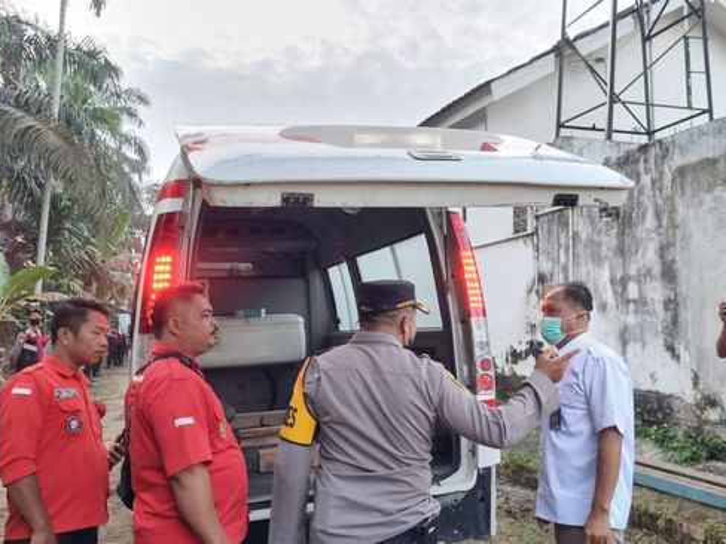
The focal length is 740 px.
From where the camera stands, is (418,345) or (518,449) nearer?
(418,345)

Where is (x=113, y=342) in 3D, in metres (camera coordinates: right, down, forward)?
(-6.99, 1.99, 21.27)

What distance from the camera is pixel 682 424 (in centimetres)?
673

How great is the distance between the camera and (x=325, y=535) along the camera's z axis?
228cm

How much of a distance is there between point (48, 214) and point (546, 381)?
50.1 feet

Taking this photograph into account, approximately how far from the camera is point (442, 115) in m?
12.9

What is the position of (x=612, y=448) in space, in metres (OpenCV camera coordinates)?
(0.89, 0.63, 2.62)

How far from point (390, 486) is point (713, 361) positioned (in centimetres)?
506

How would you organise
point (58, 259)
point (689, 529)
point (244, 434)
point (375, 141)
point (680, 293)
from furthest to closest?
point (58, 259) → point (680, 293) → point (689, 529) → point (244, 434) → point (375, 141)

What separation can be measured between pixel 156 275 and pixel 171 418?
1239 millimetres

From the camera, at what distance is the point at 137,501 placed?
239cm

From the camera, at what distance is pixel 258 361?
167 inches

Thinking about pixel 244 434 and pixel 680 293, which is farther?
pixel 680 293

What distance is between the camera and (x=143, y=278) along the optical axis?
3.40 m

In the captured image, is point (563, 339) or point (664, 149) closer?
point (563, 339)

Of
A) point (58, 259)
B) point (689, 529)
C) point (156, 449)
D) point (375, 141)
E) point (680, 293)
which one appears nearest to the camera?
point (156, 449)

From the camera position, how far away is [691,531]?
180 inches

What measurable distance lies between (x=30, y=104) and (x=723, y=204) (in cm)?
1247

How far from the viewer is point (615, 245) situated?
7716 mm

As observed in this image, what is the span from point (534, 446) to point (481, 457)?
3.79 metres

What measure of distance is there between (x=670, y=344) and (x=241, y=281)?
417cm

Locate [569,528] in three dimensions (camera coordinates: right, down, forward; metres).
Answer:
(0.76, 0.95, 2.72)

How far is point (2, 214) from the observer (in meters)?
16.6
